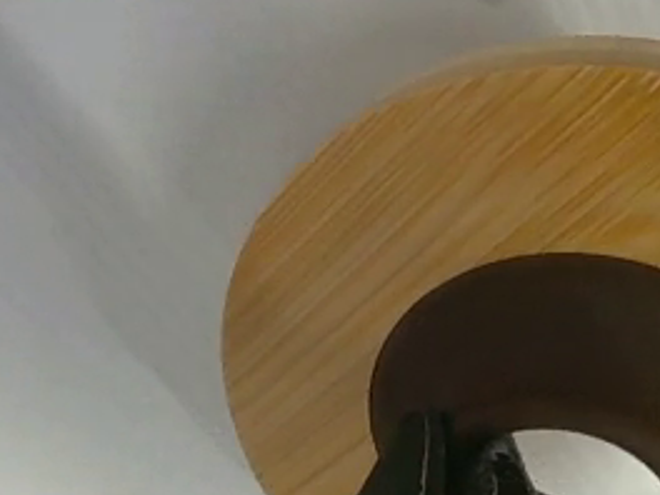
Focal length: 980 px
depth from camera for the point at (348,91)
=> 17 centimeters
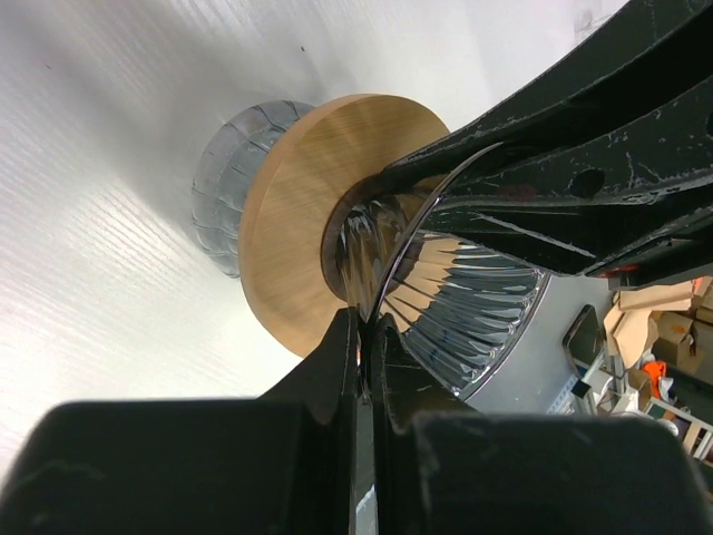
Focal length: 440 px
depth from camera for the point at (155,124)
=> 21 centimeters
